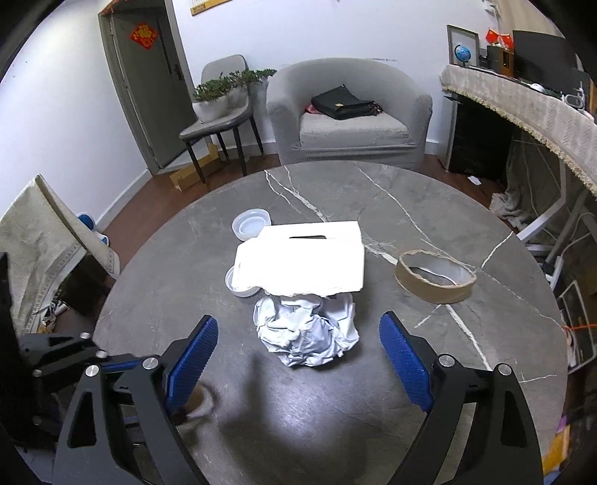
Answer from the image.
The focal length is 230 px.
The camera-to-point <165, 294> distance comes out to 19.4 cm.
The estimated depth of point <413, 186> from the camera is 24.8 cm.
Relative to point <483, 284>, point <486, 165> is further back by 87.7 cm.
